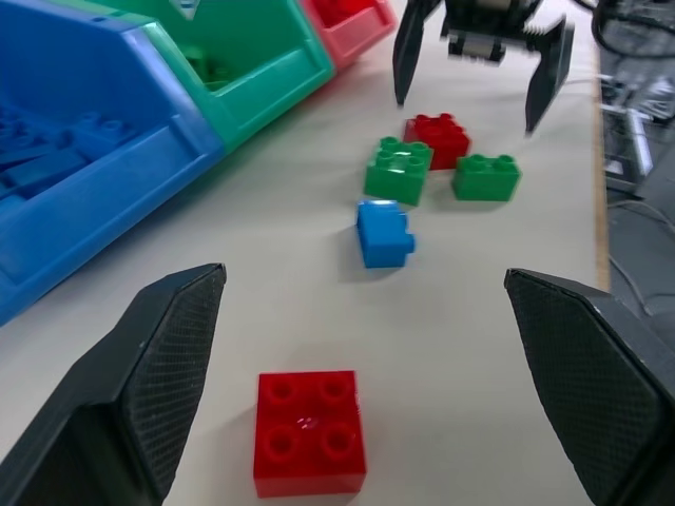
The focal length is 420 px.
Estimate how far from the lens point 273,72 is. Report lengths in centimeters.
About 24.2 centimeters
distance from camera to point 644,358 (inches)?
About 2.4 inches
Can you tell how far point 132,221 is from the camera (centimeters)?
About 17.0 centimeters
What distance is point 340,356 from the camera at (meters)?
About 0.160 meters
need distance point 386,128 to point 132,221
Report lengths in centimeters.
About 18.7 centimeters
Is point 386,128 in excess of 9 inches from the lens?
Yes
